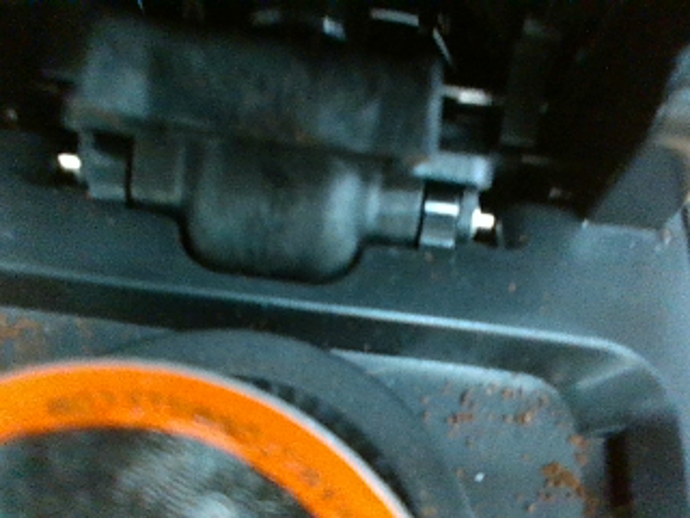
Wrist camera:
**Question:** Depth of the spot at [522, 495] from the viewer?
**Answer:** 8.5 centimetres, roughly.

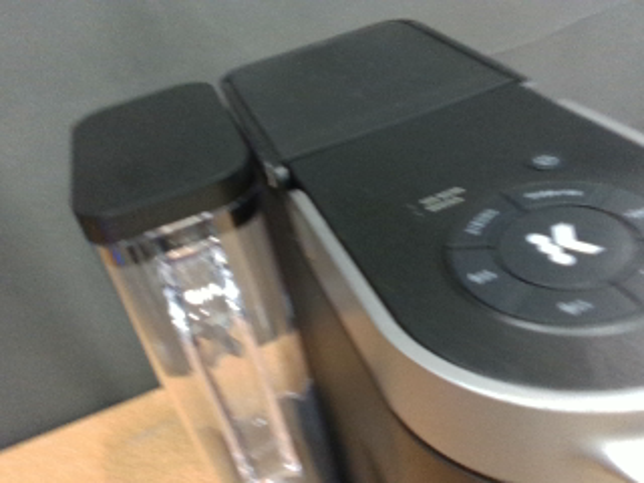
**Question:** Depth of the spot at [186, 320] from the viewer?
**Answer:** 24.4 centimetres, roughly.

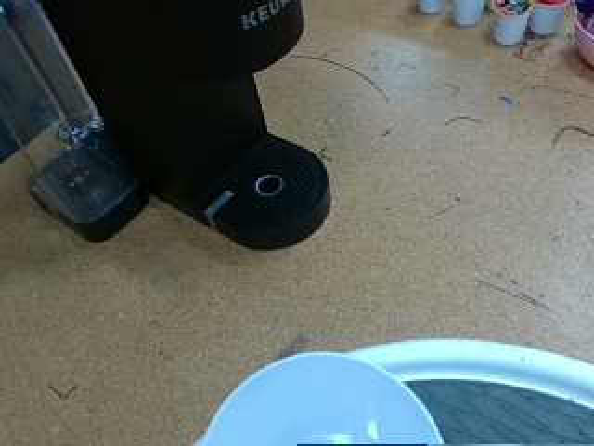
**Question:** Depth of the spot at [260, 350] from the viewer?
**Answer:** 47.5 centimetres, roughly.

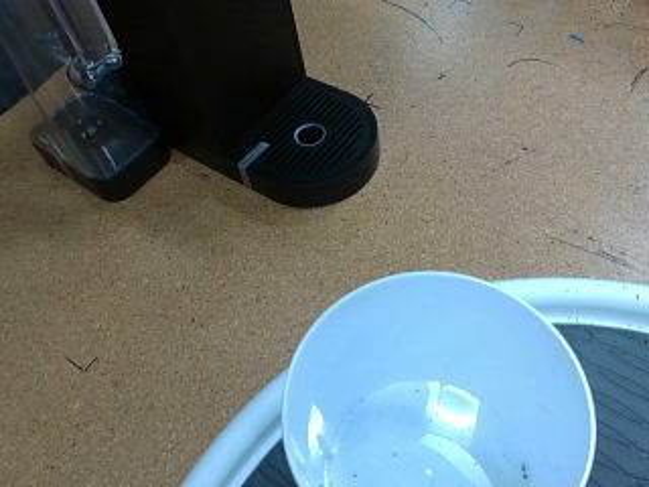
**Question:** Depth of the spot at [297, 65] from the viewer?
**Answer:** 55.5 centimetres, roughly.

